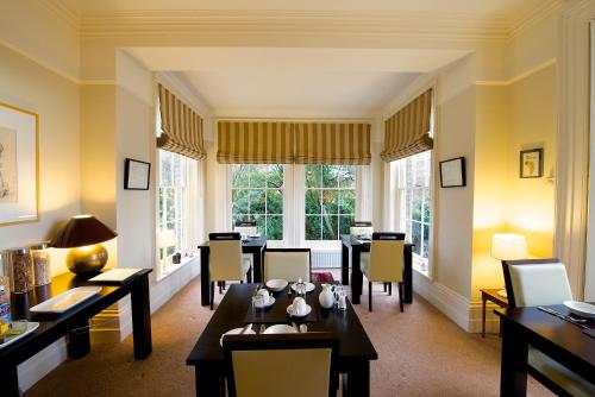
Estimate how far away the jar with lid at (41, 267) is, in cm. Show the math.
Endpoints: (38, 242), (43, 285)
Real span ~ 29.8 cm
Apparent span = sqrt((43 - 38)**2 + (285 - 242)**2) = 43 px
Focal length ~ 270 px
Distance from the camera = focal length * real span / apparent span = 270 * 29.8 / 43 = 187.1 cm
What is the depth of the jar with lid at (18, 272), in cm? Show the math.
Endpoints: (16, 247), (21, 292)
Real span ~ 29.5 cm
Apparent span = sqrt((21 - 16)**2 + (292 - 247)**2) = 45 px
Distance from the camera = focal length * real span / apparent span = 270 * 29.5 / 45 = 177.0 cm
